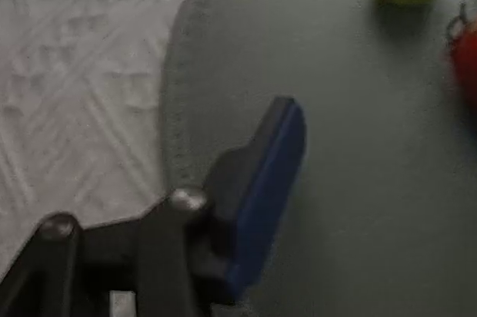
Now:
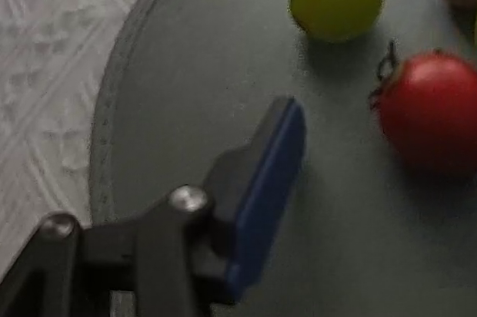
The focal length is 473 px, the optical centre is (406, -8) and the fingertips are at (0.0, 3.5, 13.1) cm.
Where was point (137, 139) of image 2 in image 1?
[213, 81]
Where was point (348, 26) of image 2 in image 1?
out of view
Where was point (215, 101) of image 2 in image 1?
[285, 55]
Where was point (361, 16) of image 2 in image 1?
out of view
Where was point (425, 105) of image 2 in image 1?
out of view
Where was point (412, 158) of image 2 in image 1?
out of view
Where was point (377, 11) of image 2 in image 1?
out of view
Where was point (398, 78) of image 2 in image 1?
[473, 31]
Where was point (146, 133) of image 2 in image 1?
[223, 77]
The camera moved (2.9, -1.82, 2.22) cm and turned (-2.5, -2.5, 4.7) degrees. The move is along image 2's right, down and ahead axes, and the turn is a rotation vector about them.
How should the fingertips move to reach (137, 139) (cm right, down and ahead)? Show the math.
Same point in image 1: (213, 81)
Lens distortion: too large to triangulate
Depth ≈ 12.4 cm
Right of the camera ≈ -8.4 cm
Down from the camera ≈ 4.6 cm
From the fingertips = (right, down, depth) − fingertips = (-8.4, 4.6, 12.4) − (0.0, 3.5, 13.1) = (-8.4, 1.1, -0.7) cm
Between the fingers? no
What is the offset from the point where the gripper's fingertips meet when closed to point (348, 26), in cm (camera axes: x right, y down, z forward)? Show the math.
Same point in image 1: out of view, so can't triangulate
Depth ≈ 14.0 cm
Right of the camera = (x − centre x) × depth ÷ focal length = (348 − 406) × 14.0 ÷ 473 = -1.7 cm
Down from the camera = (y − centre y) × depth ÷ focal length = (26 − (-8)) × 14.0 ÷ 473 = 1.0 cm
From the fingertips = (right, down, depth) − fingertips = (-1.7, 1.0, 14.0) − (0.0, 3.5, 13.1) = (-1.7, -2.5, 0.9) cm
Between the fingers? no
